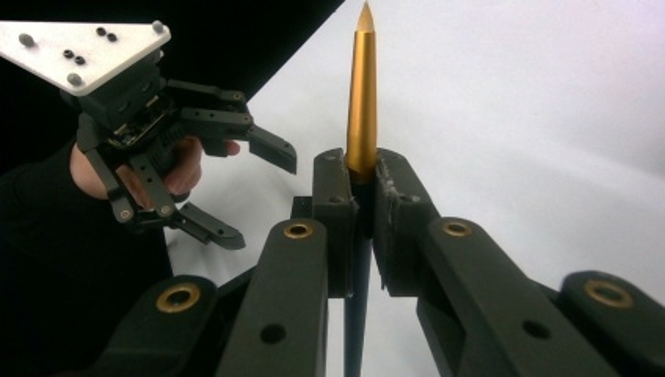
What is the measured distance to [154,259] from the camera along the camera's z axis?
0.38m

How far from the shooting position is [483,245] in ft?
0.23

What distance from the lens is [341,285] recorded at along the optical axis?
8.6 centimetres

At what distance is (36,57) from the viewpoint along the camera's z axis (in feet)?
0.58

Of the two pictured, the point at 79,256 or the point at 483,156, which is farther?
the point at 79,256

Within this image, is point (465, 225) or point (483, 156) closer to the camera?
point (465, 225)

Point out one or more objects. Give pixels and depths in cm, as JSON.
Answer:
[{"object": "pen", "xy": [361, 101], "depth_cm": 10.1}]

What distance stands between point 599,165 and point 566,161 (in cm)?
1.5

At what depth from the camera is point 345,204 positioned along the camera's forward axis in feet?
0.26

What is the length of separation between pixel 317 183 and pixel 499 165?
0.16 m

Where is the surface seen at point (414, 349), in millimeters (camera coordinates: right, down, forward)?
(44, 86, 181)

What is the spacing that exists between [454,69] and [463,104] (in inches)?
1.77

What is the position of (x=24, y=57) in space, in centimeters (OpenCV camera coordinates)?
(-16.0, -6.8, 17.6)

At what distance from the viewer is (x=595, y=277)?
0.06m

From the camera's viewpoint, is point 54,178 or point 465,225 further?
point 54,178

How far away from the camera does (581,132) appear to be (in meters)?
0.19

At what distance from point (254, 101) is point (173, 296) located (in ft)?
1.44

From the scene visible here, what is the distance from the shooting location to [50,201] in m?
0.28
